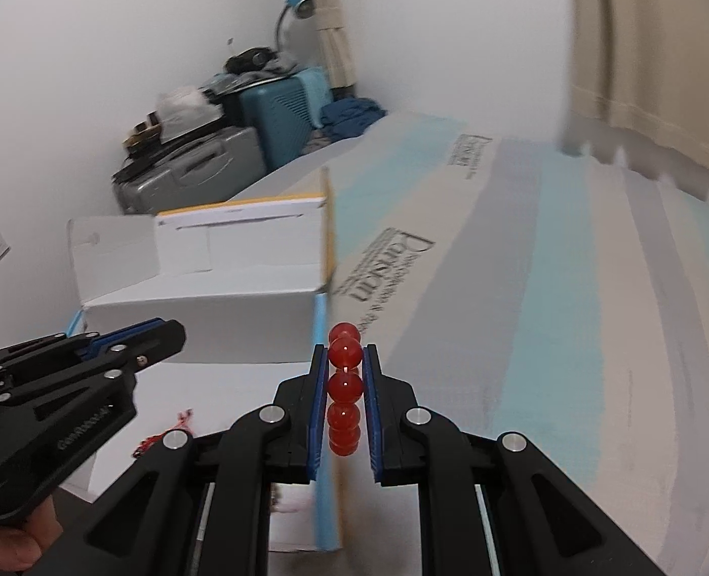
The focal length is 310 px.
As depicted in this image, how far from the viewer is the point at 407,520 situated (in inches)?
9.38

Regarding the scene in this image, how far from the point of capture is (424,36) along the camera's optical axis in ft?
2.746

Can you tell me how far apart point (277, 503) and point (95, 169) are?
100.4 centimetres

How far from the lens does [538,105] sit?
2.643ft

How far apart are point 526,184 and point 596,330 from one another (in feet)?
1.598

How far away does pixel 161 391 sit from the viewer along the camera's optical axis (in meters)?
0.354

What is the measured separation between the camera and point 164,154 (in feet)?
2.349

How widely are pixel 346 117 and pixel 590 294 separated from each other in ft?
3.214

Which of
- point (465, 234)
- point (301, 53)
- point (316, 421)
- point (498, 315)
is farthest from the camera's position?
point (301, 53)

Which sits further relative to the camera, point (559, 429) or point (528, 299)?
point (528, 299)

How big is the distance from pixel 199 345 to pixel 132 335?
253mm

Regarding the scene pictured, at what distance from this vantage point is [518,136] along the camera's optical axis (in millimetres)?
919

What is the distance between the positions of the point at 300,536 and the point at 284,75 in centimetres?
122.2

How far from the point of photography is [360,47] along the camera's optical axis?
3.205 ft

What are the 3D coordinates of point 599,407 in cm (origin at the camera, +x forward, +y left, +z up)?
(28.5, -31.3, -15.5)

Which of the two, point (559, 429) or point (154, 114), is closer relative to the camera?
point (559, 429)

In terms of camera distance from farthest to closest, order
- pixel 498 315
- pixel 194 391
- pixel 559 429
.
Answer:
pixel 498 315, pixel 194 391, pixel 559 429

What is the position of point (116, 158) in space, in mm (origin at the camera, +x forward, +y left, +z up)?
(707, 751, 403)

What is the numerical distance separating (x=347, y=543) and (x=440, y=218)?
0.591m

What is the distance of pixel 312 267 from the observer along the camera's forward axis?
526 millimetres

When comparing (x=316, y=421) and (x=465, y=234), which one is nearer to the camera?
(x=316, y=421)

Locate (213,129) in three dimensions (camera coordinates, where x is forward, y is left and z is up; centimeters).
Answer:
(83.2, 44.8, 50.3)

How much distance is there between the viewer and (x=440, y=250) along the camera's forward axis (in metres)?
0.545
